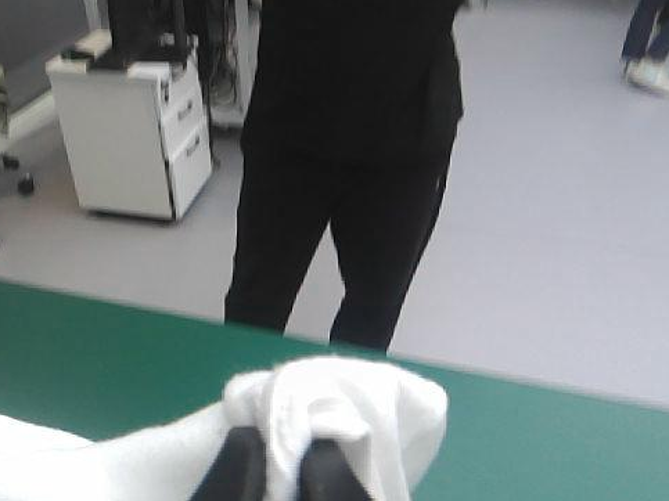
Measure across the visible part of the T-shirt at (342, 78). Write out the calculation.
Physical size ≈ 32.5 cm
Edge pixels: (256, 78), (458, 80)
Size in the image = √((458 - 256)² + (80 - 78)²) = 202 px
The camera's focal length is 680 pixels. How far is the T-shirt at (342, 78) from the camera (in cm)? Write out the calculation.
Distance from the camera = focal length × physical size / size in the image = 680 × 32.5 / 202 = 109.4 cm
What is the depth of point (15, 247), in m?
2.606
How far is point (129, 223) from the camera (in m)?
2.725
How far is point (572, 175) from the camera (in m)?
2.879
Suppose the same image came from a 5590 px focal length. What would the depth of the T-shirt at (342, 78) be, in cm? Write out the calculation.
Distance from the camera = focal length × physical size / size in the image = 5590 × 32.5 / 202 = 899.4 cm
